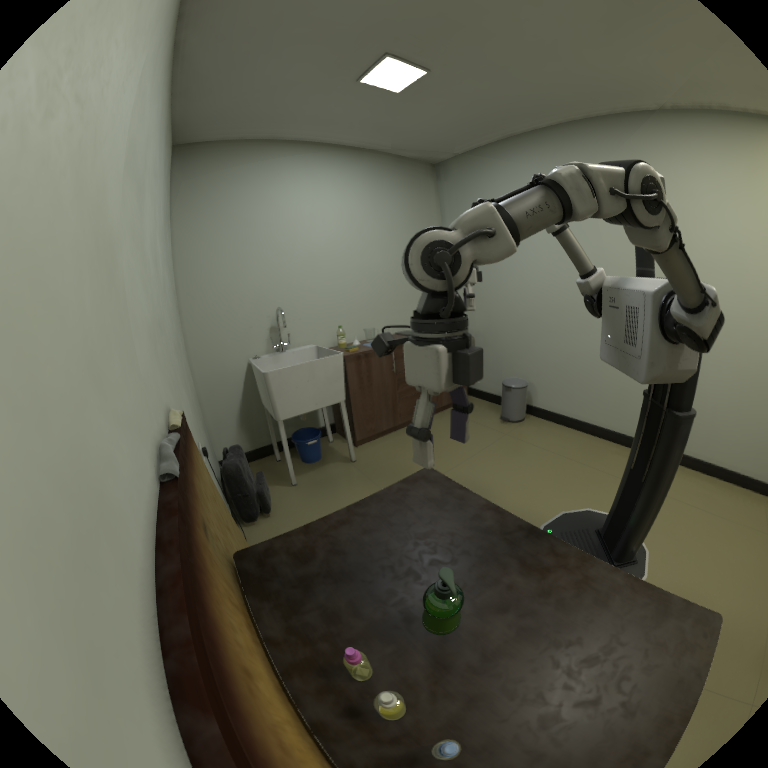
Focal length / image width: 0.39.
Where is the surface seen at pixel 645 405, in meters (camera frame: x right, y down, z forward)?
(0.882, 0.073, 0.736)

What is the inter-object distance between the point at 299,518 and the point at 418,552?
1.347 m

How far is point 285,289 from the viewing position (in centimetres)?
221.1

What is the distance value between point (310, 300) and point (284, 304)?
0.227 meters

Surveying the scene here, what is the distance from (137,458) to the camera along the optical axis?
355mm

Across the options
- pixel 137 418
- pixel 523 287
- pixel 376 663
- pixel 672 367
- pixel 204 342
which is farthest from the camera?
pixel 523 287

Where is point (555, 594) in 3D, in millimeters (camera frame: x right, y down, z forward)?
(317, 389, 392)

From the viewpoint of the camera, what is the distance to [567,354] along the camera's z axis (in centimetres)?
222.2

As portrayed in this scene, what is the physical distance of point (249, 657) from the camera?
0.273 meters

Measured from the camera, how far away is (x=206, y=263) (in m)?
1.804

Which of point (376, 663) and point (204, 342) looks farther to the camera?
point (204, 342)

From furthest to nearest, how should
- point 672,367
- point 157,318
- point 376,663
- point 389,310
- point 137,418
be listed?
point 389,310
point 157,318
point 672,367
point 137,418
point 376,663

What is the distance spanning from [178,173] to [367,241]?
5.770 ft

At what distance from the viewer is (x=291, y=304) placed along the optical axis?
226.9 centimetres

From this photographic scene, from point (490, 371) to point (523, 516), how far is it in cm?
178.8

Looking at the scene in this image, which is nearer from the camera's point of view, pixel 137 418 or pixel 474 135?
pixel 137 418

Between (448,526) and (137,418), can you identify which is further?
(448,526)

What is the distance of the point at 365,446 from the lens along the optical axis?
2474mm

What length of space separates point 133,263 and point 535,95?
249.7cm

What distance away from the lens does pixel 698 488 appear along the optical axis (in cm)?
117.1

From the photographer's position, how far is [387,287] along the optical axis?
2.749m

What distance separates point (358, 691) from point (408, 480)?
1.889 feet

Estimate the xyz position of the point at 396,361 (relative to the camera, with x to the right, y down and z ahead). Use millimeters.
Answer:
(104, -187, 2481)
